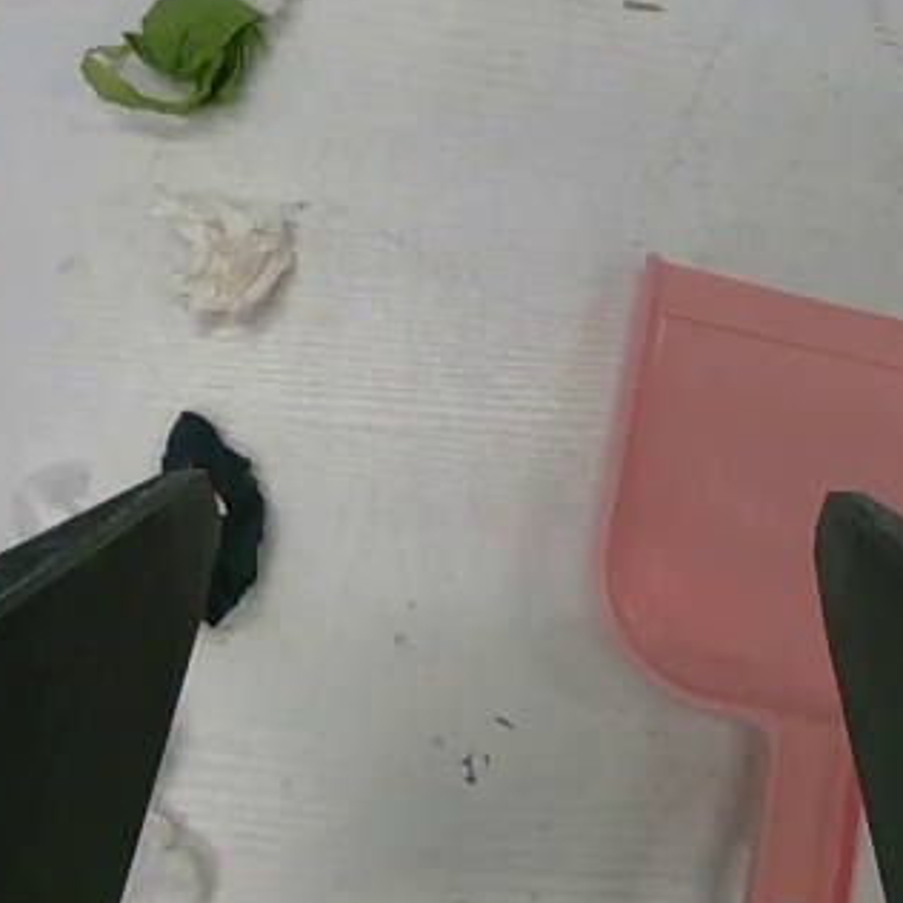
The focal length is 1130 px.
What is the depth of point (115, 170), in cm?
34.5
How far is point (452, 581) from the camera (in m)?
0.33
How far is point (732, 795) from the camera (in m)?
0.32
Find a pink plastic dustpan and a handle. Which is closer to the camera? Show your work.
Pink plastic dustpan: at (767, 401), depth: about 33.9 cm
Handle: at (804, 850), depth: about 29.1 cm
Depths: 29.1 < 33.9
Closer to the camera: handle
